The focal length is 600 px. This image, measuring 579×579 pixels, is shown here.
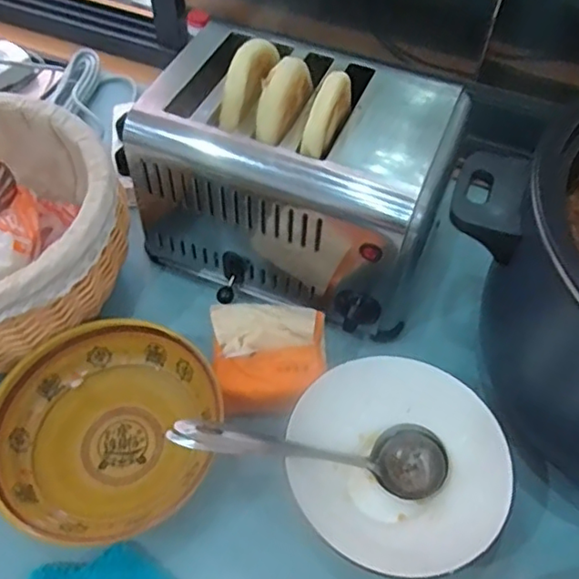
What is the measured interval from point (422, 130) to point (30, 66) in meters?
0.705

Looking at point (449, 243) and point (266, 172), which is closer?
point (266, 172)

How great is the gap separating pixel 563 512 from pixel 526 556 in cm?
5.8

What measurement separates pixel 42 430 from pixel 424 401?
375 millimetres

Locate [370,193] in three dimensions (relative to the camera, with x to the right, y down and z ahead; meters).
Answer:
(0.074, -0.089, 0.555)

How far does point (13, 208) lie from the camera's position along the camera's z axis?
68.8cm

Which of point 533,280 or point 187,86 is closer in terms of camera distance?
point 533,280

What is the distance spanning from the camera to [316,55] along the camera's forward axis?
65.0cm

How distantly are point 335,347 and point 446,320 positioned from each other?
0.139 metres

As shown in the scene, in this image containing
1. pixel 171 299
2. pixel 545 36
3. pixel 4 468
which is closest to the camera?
pixel 4 468

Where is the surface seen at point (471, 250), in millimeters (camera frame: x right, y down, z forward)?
(235, -50, 777)

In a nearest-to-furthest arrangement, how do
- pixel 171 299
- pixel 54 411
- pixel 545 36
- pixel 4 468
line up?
pixel 4 468
pixel 54 411
pixel 171 299
pixel 545 36

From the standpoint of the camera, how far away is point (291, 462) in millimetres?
569

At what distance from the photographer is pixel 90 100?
0.933 m

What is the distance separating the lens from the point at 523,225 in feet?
1.687

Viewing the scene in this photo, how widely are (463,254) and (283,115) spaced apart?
0.334 m

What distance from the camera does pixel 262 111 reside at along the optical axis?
562mm

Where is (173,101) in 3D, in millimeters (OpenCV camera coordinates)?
(-115, -187, 597)

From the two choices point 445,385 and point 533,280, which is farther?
point 445,385

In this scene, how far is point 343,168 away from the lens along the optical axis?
1.807 ft

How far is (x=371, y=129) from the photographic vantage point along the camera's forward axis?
0.573 m

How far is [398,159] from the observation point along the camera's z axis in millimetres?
554

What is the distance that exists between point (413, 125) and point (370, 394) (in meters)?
0.266
